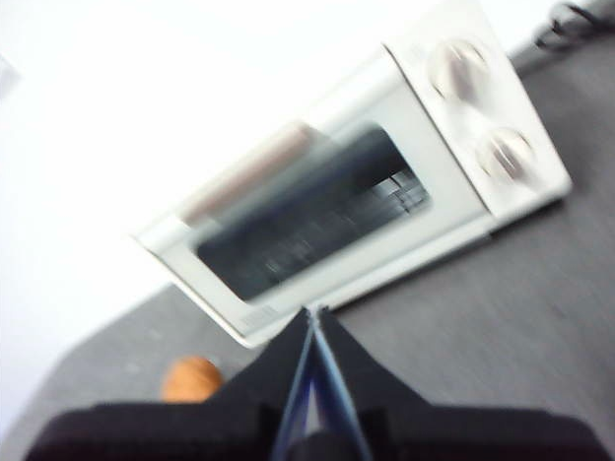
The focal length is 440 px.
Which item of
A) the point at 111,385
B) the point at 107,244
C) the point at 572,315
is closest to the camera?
the point at 572,315

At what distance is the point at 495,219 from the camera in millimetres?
375

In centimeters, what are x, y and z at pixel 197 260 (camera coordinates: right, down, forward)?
(-10.8, 3.0, 44.0)

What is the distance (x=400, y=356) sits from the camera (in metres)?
0.37

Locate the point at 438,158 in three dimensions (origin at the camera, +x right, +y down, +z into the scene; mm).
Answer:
(104, -58, 353)

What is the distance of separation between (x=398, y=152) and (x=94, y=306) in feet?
2.92

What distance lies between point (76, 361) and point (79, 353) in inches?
1.34

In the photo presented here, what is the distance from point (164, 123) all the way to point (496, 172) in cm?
61.9

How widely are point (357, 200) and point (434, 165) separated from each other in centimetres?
7.1

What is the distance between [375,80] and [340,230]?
0.14m

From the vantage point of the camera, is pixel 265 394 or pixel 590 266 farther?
pixel 590 266

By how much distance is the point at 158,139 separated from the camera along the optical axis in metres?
0.81

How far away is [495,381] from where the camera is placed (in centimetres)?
29.7

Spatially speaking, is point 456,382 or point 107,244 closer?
point 456,382

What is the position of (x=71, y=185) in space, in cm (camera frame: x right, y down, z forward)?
(-45.2, -8.6, 86.6)

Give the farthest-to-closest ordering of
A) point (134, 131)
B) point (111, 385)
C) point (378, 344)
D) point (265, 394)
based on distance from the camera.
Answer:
point (134, 131) > point (111, 385) > point (378, 344) > point (265, 394)

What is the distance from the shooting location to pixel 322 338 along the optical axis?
0.356ft

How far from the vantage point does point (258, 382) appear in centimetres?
8.6

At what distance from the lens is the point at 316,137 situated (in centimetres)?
35.2

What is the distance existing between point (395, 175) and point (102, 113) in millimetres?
628

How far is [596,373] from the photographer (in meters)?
0.26

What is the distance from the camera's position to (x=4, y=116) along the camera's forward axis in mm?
806

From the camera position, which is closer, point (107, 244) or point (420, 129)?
point (420, 129)
